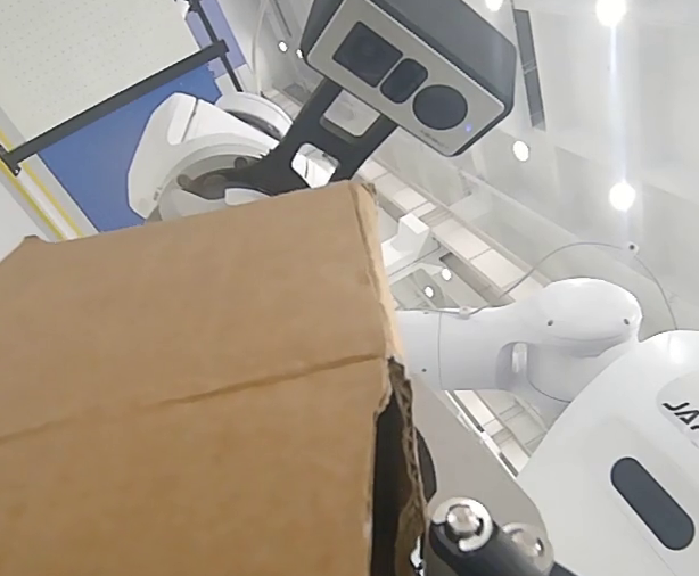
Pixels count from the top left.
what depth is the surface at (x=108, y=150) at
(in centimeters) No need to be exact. Approx. 294 cm.
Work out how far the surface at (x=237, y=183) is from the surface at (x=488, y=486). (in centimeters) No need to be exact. Approx. 20 cm.
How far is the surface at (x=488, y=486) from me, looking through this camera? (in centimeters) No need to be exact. Approx. 9 cm.
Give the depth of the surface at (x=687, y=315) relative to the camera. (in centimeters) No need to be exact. Approx. 496 cm.
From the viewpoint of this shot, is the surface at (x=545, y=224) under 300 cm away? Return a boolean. False
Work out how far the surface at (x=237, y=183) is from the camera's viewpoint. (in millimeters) Approx. 264 mm.
